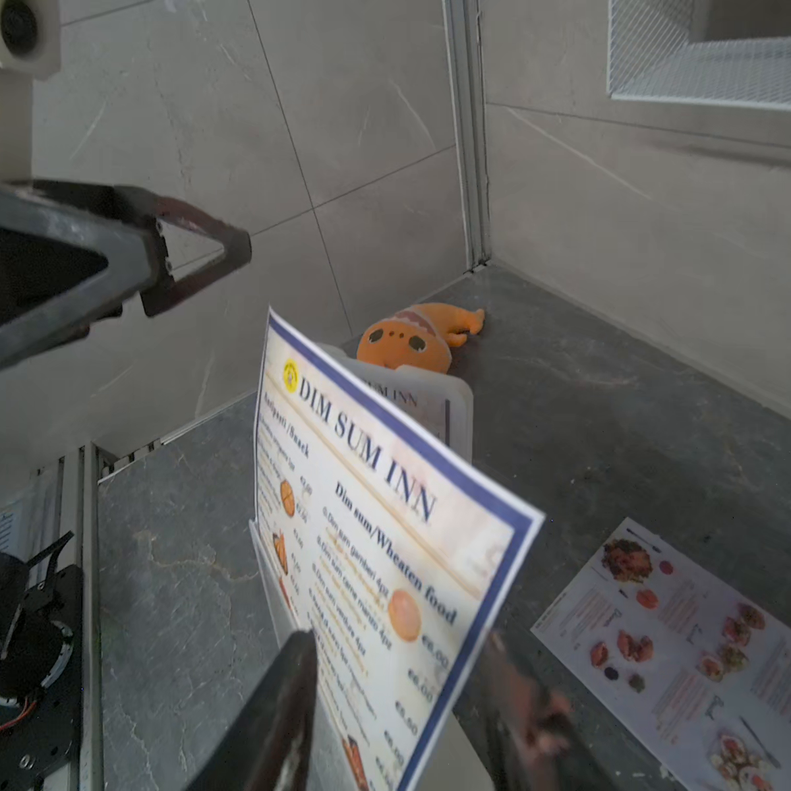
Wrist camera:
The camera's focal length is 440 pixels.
### What is the projected distance from the fingertips to the Special Menu sheet located at column 399, row 539 along the approach direction?
approx. 4.1 cm

### Estimate how far the Special Menu sheet located at column 399, row 539 sits to the left or right of the gripper tips.
left by 0.3 cm

